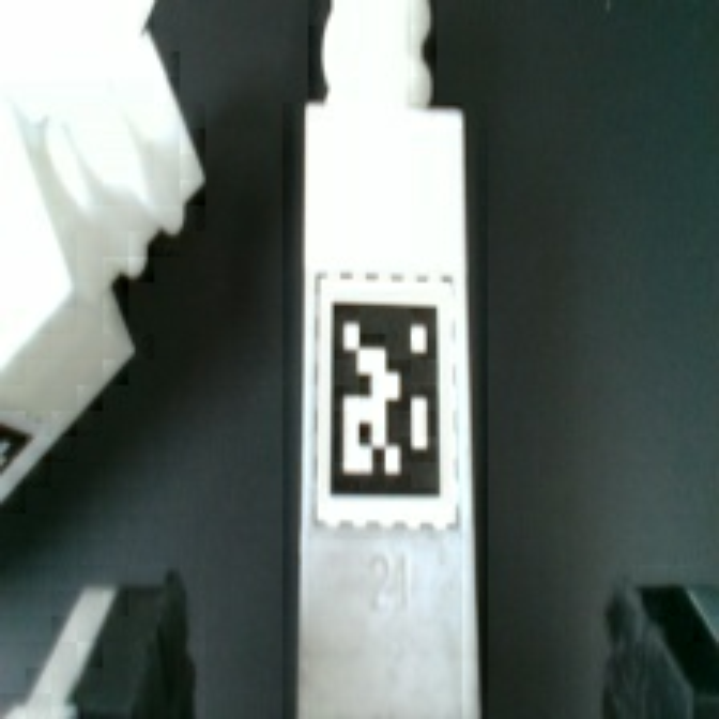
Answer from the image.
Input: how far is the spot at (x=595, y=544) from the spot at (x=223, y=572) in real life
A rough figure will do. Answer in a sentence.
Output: Going straight from the spot at (x=223, y=572) to the spot at (x=595, y=544) covers 9 cm.
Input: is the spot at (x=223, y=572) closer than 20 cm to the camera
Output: yes
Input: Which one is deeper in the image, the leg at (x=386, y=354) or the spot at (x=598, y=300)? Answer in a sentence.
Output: Depth comparison of the spot at (x=598, y=300) and the leg at (x=386, y=354): the farther is the spot at (x=598, y=300).
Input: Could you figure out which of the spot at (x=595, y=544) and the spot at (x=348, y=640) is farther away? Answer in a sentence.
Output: Checking the spot at (x=595, y=544) against the spot at (x=348, y=640), the farther from the camera turns out to be the spot at (x=595, y=544).
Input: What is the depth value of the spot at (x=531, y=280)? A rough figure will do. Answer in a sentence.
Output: The picture puts the spot at (x=531, y=280) at a depth of 13 cm.
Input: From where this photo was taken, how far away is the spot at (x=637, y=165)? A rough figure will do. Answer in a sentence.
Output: Judging by eye, the spot at (x=637, y=165) is 13 cm from the camera.
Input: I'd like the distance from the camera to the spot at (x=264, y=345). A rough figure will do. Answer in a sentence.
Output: The camera sees the spot at (x=264, y=345) at a depth of 12 cm.
